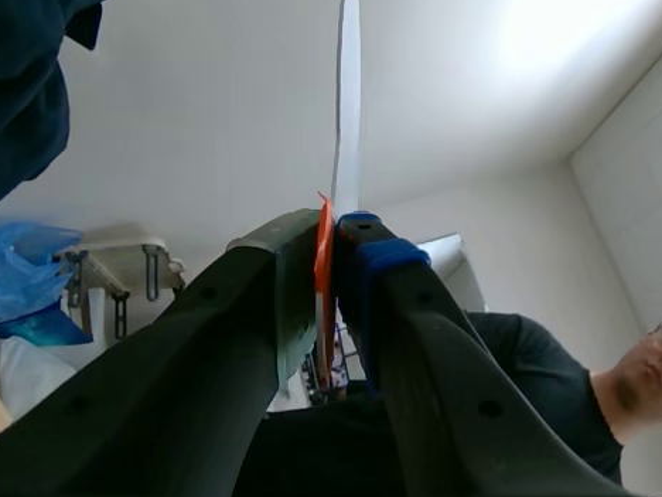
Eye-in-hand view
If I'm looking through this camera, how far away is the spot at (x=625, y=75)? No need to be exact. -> Approximately 1.90 metres.
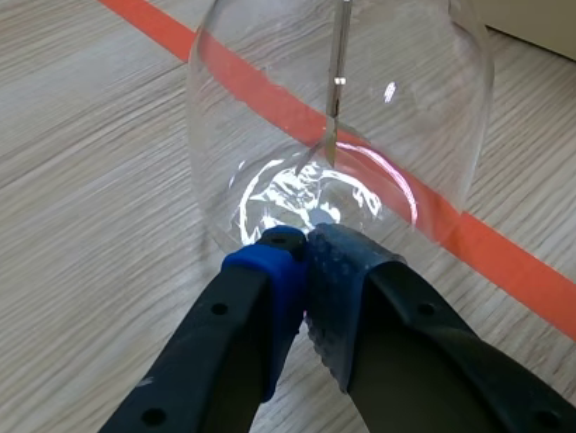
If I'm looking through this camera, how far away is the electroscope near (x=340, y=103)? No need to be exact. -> Approximately 0.14 metres.
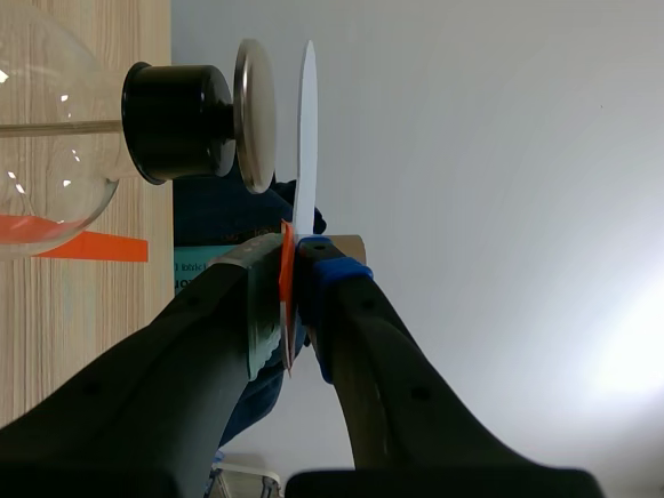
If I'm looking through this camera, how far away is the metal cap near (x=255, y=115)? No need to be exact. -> Approximately 0.13 metres.
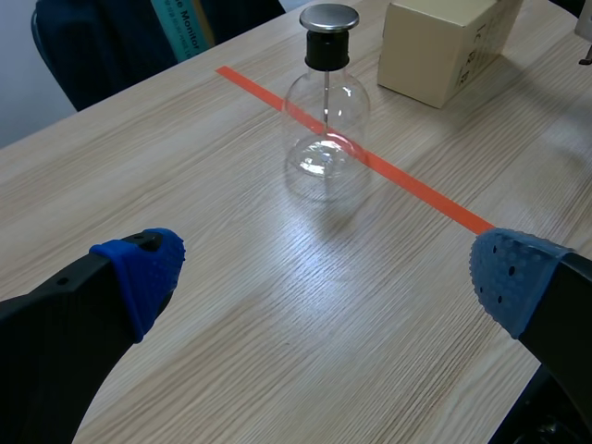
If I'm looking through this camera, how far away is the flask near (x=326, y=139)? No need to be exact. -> Approximately 0.36 metres.
